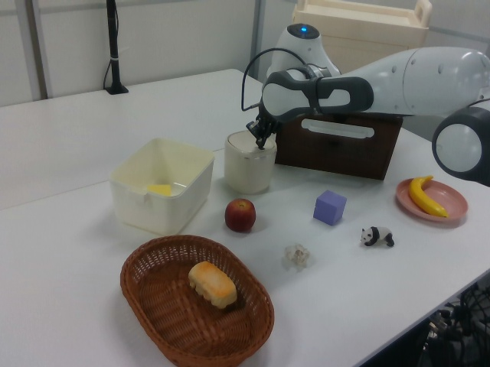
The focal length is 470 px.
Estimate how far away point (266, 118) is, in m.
1.135
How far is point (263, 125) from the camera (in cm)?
115.1
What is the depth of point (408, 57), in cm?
75.1
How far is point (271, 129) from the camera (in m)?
1.186
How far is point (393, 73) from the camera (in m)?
0.760
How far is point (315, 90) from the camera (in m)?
0.844
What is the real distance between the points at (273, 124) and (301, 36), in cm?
27.5
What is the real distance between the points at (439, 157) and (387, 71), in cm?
18.3
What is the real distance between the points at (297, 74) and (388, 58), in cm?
19.3
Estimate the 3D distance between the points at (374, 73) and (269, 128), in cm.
42.0
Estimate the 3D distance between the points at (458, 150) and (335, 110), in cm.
25.2
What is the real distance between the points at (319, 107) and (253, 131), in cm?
31.1
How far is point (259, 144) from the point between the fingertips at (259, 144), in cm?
1.6
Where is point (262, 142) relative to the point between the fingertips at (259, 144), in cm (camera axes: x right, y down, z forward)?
0.7, -0.2, -2.2
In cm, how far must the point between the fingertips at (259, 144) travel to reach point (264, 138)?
4.6
